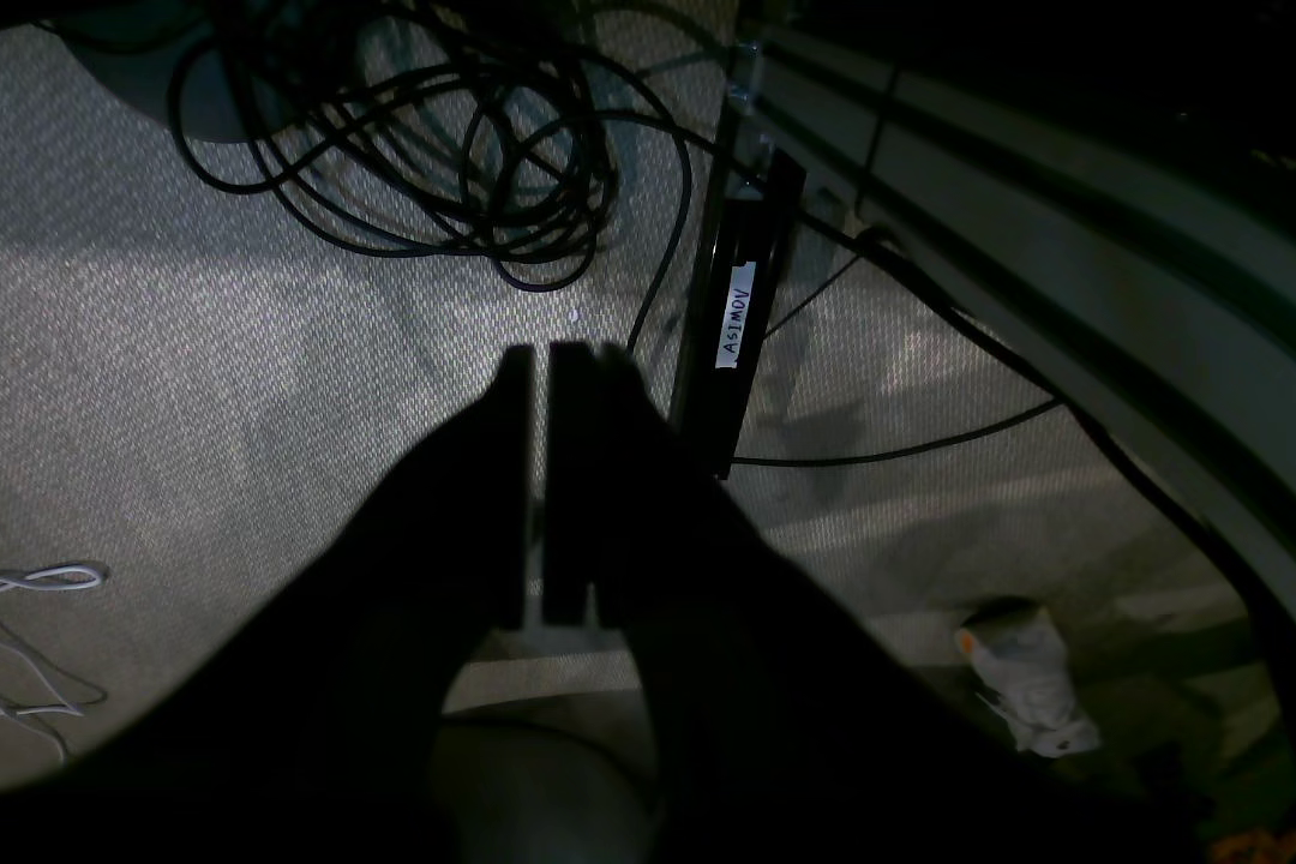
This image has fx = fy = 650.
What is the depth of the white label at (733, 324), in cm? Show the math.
Physical size ≈ 10.1 cm
Edges: (726, 367), (744, 264)
Size in pixels = √((744 - 726)² + (367 - 264)²) = 105 px
Depth = focal length · physical size / size in pixels = 650 · 10.1 / 105 = 62.5 cm
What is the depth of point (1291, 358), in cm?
13.8
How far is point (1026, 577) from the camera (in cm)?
93.7
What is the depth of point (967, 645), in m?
0.982
